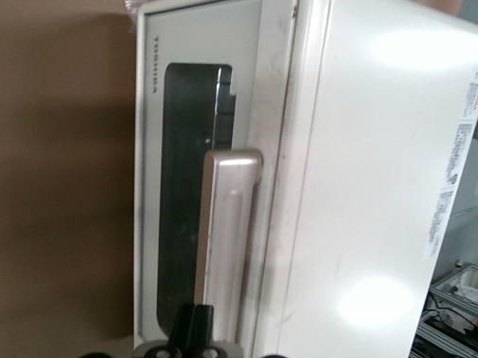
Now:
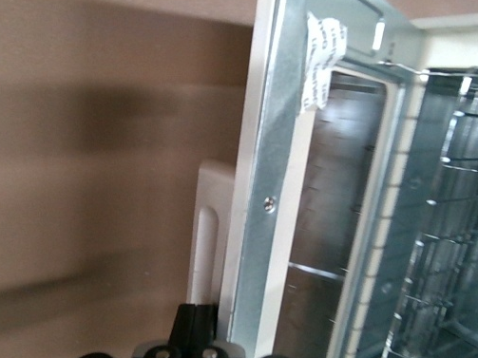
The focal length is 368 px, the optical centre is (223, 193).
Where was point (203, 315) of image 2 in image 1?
on the gripper
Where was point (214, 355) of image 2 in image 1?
on the gripper
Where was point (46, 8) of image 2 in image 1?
out of view
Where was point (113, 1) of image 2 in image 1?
out of view
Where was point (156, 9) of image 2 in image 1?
out of view
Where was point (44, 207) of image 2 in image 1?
out of view
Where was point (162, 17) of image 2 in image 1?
out of view
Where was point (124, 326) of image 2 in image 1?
out of view
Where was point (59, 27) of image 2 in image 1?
out of view
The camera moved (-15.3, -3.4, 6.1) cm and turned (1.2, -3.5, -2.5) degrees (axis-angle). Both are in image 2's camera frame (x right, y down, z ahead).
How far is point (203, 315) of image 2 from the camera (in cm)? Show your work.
Match in image 1: it moves with the camera, so can't triangulate
Depth by eye ≈ 13.7 cm
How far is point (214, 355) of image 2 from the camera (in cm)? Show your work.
Match in image 1: it moves with the camera, so can't triangulate
Depth by eye ≈ 10.5 cm
